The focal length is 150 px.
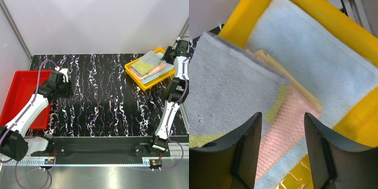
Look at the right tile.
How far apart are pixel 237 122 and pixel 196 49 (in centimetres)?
10.2

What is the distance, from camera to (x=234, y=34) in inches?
8.21

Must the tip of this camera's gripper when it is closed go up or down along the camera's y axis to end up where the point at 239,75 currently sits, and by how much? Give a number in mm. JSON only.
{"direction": "up", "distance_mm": 44}

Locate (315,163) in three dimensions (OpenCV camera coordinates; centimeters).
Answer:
(2.0, 4.3, 9.6)

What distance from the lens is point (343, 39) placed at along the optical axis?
7.17 inches

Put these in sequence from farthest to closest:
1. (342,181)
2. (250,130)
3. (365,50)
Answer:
(365,50) → (250,130) → (342,181)

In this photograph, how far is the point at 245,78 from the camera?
0.188m

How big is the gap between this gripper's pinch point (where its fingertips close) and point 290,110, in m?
0.035

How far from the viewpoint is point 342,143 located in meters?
0.076

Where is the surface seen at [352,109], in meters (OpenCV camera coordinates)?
(0.098, 0.022, 0.218)

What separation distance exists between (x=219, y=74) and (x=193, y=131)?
8.9 cm

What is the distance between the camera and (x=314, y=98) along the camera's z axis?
0.651 feet

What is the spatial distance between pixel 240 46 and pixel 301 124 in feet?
0.483

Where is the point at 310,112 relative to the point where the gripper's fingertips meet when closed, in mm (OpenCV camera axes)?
(32, -1, 29)

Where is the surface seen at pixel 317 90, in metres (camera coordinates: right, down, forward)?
(0.047, -0.006, 0.215)

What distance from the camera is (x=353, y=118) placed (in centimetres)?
21.9

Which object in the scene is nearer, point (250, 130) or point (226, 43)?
point (250, 130)

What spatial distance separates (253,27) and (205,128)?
0.516 feet

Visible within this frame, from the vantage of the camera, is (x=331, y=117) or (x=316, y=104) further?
(x=331, y=117)

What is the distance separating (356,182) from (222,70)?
0.181 meters

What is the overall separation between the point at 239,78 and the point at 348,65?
13.7 centimetres

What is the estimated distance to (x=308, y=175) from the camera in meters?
0.237

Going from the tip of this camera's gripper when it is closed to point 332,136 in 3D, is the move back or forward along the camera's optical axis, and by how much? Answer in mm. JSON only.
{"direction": "back", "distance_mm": 61}

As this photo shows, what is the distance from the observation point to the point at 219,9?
233mm

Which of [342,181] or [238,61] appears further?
[238,61]

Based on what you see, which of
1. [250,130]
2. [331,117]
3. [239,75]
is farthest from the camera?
[331,117]

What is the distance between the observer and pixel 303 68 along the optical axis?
0.714 feet
